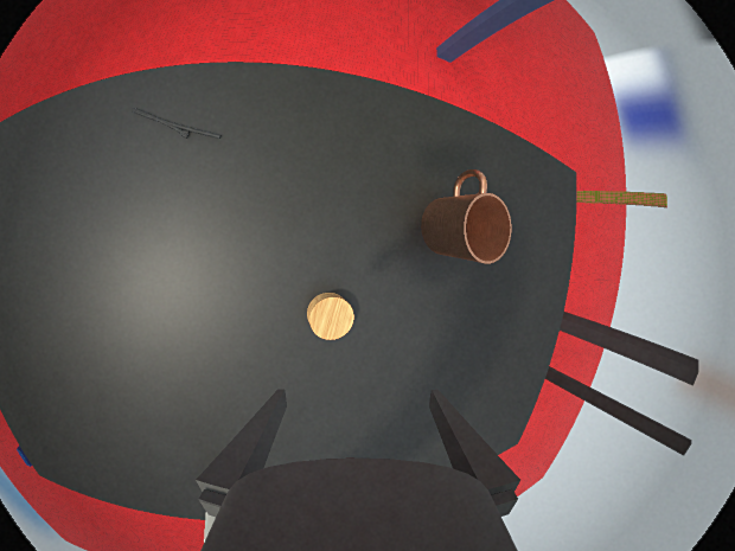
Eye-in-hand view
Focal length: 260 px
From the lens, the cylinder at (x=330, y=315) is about 31.7 cm away.
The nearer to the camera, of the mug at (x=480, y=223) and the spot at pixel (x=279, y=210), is the spot at pixel (x=279, y=210).
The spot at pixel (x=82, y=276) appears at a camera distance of 20.6 cm.
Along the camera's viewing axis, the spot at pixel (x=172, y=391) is 27.8 cm out.
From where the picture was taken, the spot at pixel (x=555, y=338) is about 57.3 cm away.
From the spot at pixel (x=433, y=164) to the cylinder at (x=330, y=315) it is 25.8 cm.
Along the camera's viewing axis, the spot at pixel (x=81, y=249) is 20.1 cm out.
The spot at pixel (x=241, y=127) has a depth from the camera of 26.0 cm.
